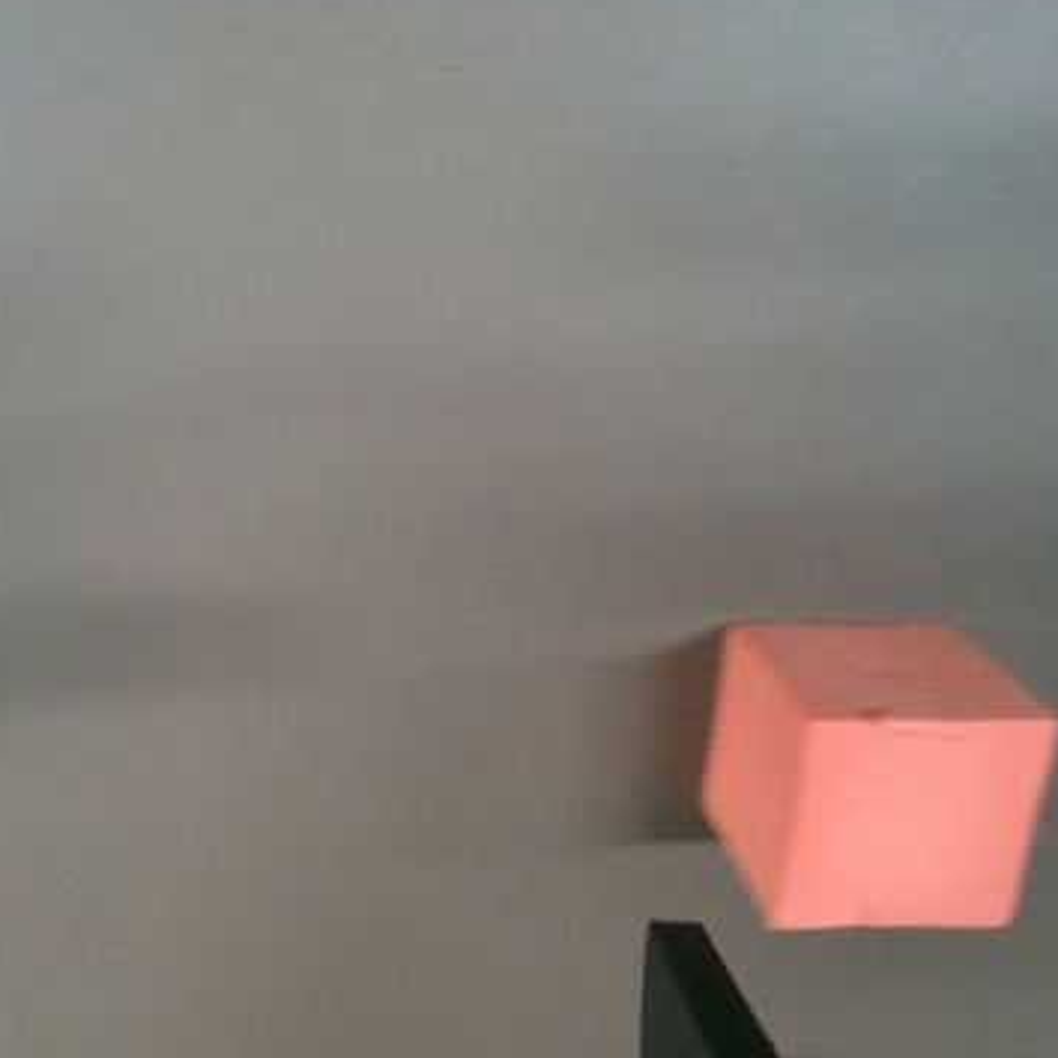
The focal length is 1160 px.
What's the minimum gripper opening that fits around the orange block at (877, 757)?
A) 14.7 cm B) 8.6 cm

B

